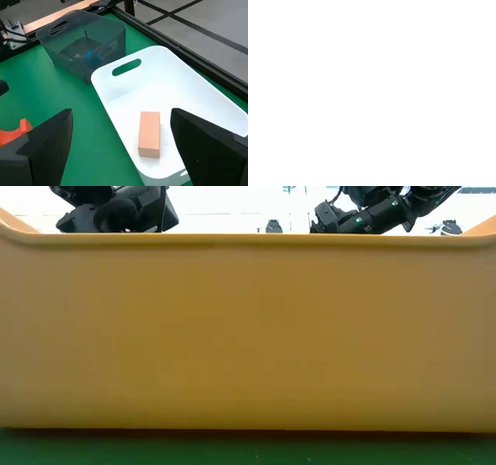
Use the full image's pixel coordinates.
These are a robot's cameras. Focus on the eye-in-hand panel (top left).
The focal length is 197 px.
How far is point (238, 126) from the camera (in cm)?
21.9
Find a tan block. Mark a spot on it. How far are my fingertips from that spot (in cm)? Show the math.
Where the fingertips would meet: pixel (121, 116), depth: about 10.9 cm
Tan block: pixel (149, 132), depth: about 28.1 cm
Forward = object depth - fingertip depth = 28.1 - 10.9 = 17.2 cm
Right of the fingertips: about 5.8 cm
Down from the fingertips: about 5.3 cm
Straight-line distance = sqrt(forward^2 + right^2 + down^2) = sqrt(17.2^2 + 5.8^2 + 5.3^2) = 18.9 cm
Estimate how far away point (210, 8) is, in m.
2.125
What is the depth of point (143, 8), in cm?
245.7
